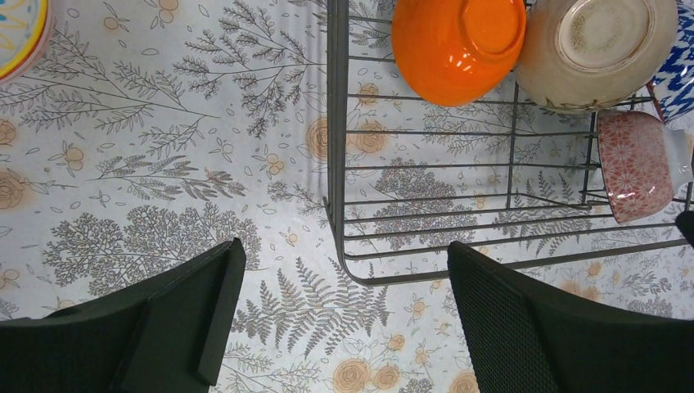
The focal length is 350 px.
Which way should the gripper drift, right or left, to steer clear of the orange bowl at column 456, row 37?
left
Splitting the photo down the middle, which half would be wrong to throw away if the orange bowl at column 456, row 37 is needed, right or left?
right
